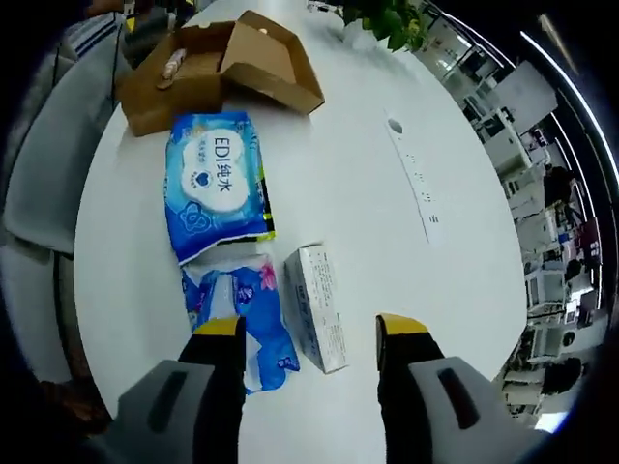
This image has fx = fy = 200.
farther from lens, the bigger blue wipes pack near (215, 184) or the counter near (388, 242) - the counter
depth difference (the spot at pixel (296, 214) farther than the white carton near (319, 307)) - 87 millimetres
farthest of the spot at pixel (146, 313) and the spot at pixel (359, 218) - the spot at pixel (359, 218)
depth at the spot at pixel (251, 368) - 129 millimetres
farther one between the spot at pixel (342, 345) and the spot at pixel (202, 139) - the spot at pixel (202, 139)
real distance the bigger blue wipes pack near (215, 184) to the counter near (388, 242) - 234 millimetres
the spot at pixel (203, 333) depth estimate - 81 millimetres
the spot at pixel (296, 214) to the spot at pixel (251, 368) straight line - 179 millimetres
